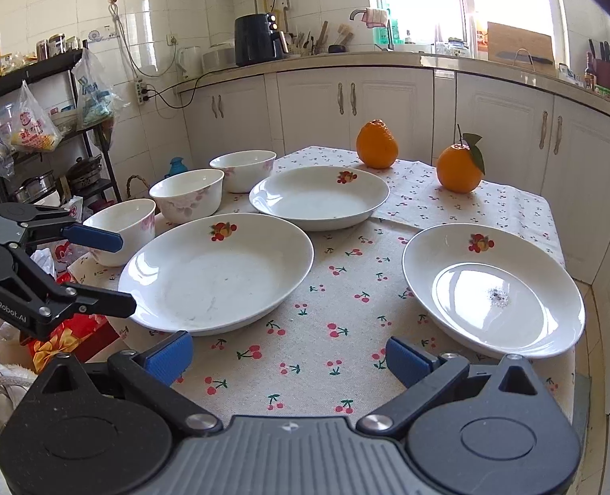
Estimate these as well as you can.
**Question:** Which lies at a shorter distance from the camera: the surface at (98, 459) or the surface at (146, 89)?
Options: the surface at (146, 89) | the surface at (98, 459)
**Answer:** the surface at (98, 459)

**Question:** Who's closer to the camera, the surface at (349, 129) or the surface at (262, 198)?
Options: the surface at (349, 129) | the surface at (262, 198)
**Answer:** the surface at (262, 198)

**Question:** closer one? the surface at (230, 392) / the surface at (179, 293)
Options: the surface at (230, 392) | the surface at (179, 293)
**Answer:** the surface at (230, 392)

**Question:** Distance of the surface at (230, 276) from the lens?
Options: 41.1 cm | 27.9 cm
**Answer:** 27.9 cm

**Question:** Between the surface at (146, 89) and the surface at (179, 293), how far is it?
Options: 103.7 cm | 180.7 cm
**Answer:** 180.7 cm

